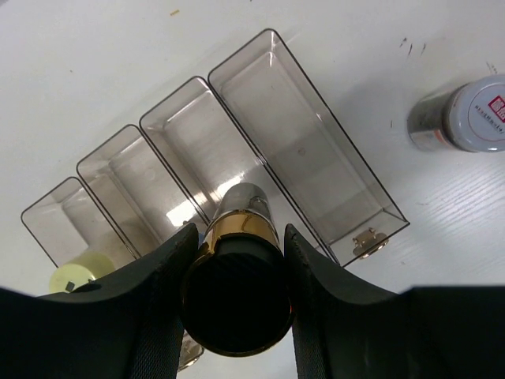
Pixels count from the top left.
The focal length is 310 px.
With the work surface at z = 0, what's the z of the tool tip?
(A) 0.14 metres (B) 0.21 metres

B

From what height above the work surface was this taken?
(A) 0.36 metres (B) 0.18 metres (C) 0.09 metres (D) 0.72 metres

A

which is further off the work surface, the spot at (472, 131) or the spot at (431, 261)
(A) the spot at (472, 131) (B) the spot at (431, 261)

A

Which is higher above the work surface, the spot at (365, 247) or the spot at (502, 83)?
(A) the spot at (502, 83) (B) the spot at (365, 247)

A

